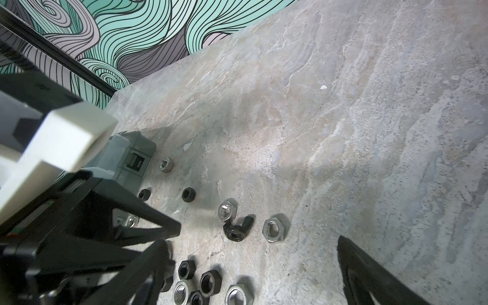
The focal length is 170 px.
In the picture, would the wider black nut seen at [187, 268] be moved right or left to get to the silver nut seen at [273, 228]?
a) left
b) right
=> b
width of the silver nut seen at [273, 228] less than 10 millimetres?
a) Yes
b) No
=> b
